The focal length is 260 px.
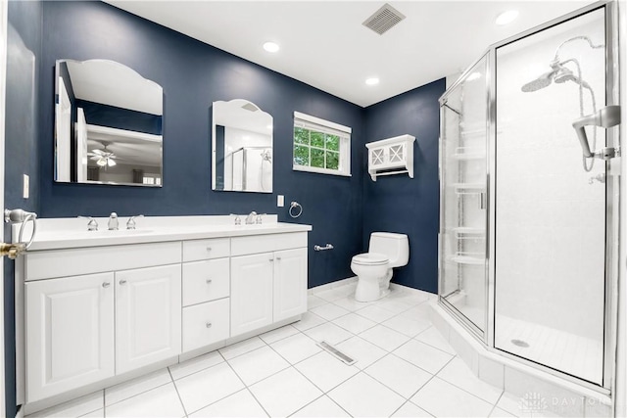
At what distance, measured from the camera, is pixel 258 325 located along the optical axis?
201cm

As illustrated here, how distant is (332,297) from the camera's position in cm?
304

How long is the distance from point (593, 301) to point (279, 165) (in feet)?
8.99

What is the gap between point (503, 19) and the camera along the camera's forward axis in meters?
1.99

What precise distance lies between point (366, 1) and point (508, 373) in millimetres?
2525

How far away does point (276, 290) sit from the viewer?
2135 mm

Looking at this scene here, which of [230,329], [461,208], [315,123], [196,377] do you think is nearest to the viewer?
[196,377]

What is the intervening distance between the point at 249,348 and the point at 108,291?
0.99 meters

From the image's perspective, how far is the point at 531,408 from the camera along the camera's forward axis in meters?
1.36

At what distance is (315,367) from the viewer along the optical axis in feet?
5.57

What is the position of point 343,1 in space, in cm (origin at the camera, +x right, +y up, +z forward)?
(21, 147, 187)

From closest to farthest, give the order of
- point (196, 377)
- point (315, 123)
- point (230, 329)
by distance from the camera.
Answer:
point (196, 377) < point (230, 329) < point (315, 123)

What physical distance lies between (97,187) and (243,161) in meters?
1.13

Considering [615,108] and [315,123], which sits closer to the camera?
[615,108]

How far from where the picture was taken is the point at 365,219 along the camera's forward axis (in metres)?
3.69

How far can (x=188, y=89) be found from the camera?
7.32 ft

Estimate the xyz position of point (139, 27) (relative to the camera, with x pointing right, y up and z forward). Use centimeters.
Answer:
(-132, 138, 201)

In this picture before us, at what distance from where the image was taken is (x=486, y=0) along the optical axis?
5.96 feet

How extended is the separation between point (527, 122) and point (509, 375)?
6.16 feet

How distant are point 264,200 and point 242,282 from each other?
100 centimetres

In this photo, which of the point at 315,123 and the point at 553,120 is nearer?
the point at 553,120

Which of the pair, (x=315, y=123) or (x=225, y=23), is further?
(x=315, y=123)

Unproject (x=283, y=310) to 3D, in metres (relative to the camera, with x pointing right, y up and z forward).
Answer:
(-0.25, -0.84, 2.17)
